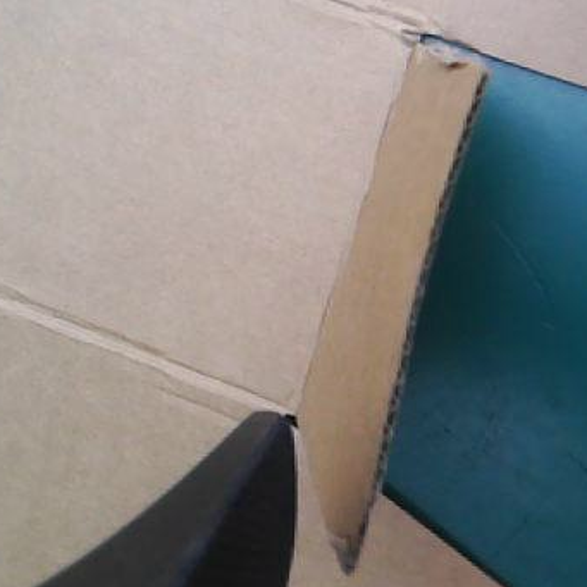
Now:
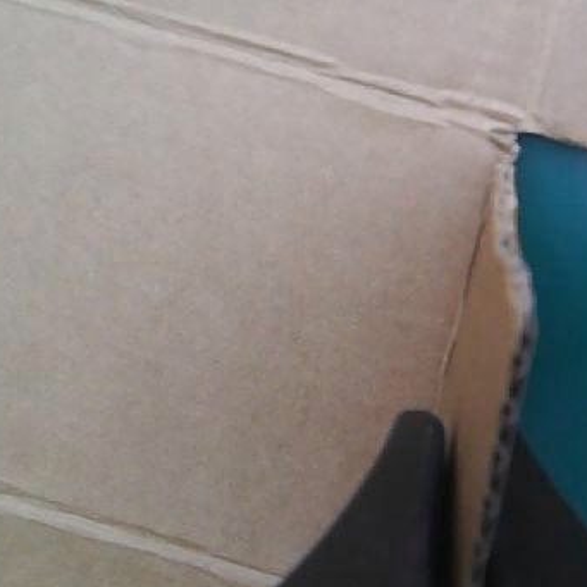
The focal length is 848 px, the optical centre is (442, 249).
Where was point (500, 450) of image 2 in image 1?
on the gripper
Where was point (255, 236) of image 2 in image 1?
[224, 106]
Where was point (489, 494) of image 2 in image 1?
on the gripper
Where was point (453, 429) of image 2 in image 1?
on the gripper
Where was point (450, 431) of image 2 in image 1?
on the gripper
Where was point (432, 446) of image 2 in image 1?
on the gripper
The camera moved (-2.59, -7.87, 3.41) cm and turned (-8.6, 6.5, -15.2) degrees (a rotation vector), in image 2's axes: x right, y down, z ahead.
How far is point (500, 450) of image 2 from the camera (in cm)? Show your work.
In image 1: it moves with the camera, so can't triangulate
Depth ~ 9.1 cm
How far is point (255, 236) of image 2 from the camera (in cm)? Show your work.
In image 1: (224, 106)
Lens distortion: small
Corrected for the turn = (224, 106) rotated by (8.6, -6.5, 15.2) degrees = (174, -106)
Shift in y = -106 - 236 = -342 px
Pixels from centre = -106 - 249 = -355 px
Depth = (focal length * move down - pixels from centre * move ahead) / shift = (848 * (-7.87) - (-355) * 3.41) / (-342) = (-6673.76 - (-1210.55)) / (-342) = -5463.21 / (-342) = 16.0 cm
